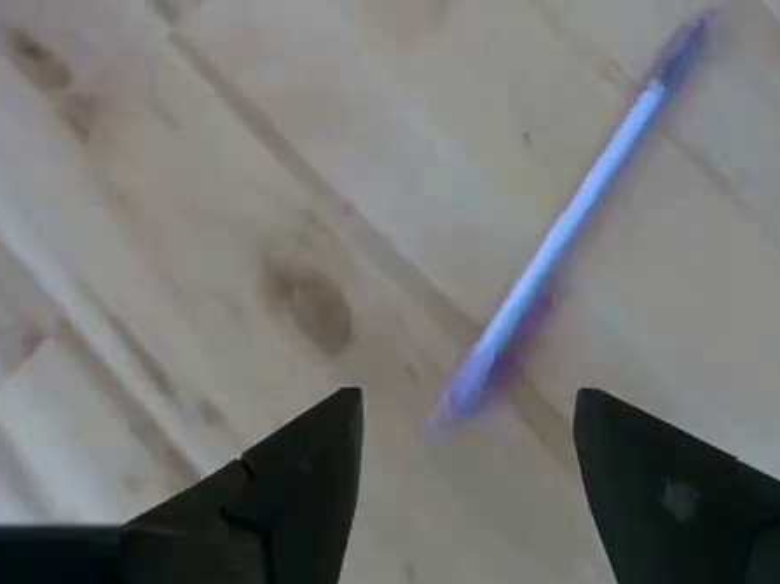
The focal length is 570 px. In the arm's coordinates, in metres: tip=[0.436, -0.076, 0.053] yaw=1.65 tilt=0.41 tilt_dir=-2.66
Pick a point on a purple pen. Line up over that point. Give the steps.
Purple pen: pixel (465, 394)
Spot straight below the gripper: (497, 389)
Error right in the picture: about -0.009 m
Error up in the picture: about -0.002 m
Picture right, in the arm's axes = (cos(yaw), sin(yaw)) = (cos(1.65), sin(1.65)) = (-0.079, 0.997)
Picture up, in the arm's axes = (-sin(yaw), cos(yaw)) = (-0.997, -0.079)
Move = error right * picture right + error up * picture up = -0.009 * (-0.079, 0.997) + (-0.002) * (-0.997, -0.079) = (0.003, -0.009) m
Goal = tip + move = (0.436, -0.076) + (0.003, -0.009) = (0.439, -0.085) m
Length of the move = sqrt(0.003^2 + (-0.009)^2) = 0.009 m
Lined up already (within 0.02 m)? 0.009 < 0.02, so yes
